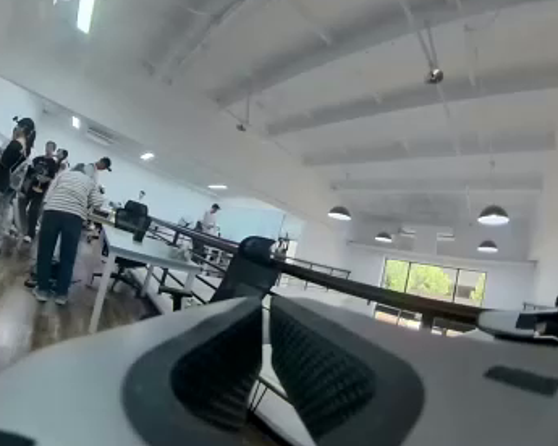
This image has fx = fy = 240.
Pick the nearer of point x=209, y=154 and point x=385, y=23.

point x=385, y=23

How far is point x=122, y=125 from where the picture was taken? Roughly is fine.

about 3.4 meters

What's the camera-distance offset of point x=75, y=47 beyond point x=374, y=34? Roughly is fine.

about 0.3 meters

